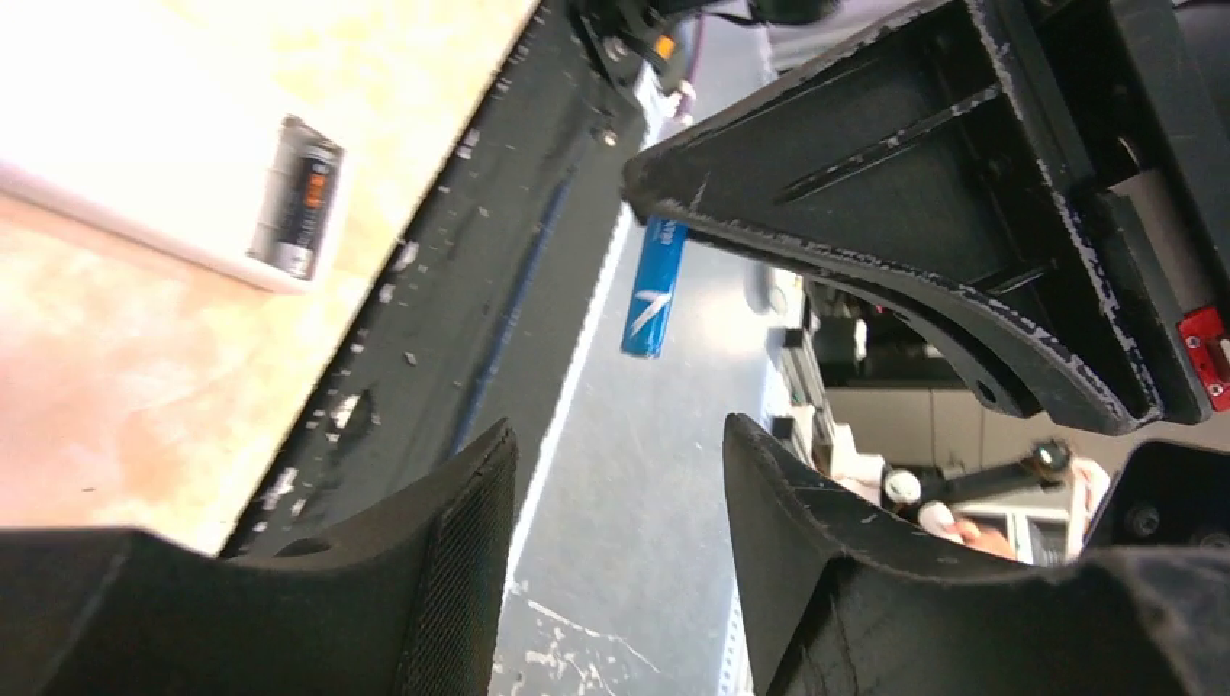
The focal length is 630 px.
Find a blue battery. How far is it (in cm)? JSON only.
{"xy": [663, 231], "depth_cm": 15.0}
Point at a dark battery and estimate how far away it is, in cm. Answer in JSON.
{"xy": [305, 210], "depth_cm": 18.6}
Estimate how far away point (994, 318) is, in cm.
13.1
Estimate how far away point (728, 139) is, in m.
0.141
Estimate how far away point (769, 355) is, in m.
0.697
